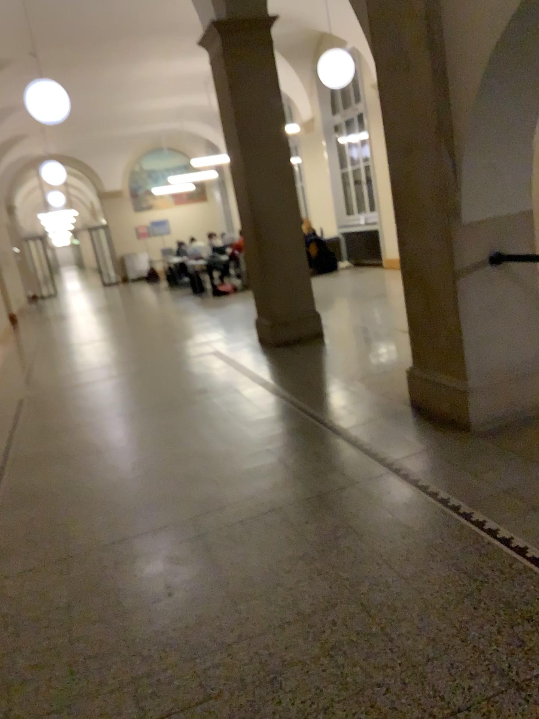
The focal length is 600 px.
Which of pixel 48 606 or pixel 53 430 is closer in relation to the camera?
pixel 48 606

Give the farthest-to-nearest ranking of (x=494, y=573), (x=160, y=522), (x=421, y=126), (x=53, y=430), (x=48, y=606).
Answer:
(x=53, y=430)
(x=421, y=126)
(x=160, y=522)
(x=48, y=606)
(x=494, y=573)

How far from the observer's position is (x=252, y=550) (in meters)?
2.59

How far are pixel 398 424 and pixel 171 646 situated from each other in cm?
206

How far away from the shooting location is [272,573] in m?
2.40

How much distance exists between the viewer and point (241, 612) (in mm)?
2191

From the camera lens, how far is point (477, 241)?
3283 millimetres

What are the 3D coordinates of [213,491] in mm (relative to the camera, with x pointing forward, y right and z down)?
(3256, -297, 757)

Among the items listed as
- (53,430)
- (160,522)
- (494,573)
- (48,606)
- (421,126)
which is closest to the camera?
(494,573)

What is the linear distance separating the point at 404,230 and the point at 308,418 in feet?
4.58

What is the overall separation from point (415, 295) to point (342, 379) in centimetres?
142

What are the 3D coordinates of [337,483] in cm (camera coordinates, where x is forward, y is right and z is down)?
(309, 35, 67)

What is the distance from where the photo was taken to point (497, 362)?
339 cm

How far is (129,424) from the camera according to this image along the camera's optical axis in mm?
4641

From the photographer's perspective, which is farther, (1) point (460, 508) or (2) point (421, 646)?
(1) point (460, 508)

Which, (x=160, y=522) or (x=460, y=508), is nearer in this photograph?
(x=460, y=508)

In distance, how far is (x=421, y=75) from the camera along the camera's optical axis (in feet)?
10.3

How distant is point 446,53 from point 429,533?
229 centimetres

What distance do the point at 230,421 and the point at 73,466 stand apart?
3.63 ft

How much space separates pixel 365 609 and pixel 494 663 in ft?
1.51

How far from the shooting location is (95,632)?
2234 millimetres

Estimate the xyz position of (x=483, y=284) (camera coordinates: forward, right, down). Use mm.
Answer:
(3330, 1188, -376)

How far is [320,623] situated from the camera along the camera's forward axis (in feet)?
6.76
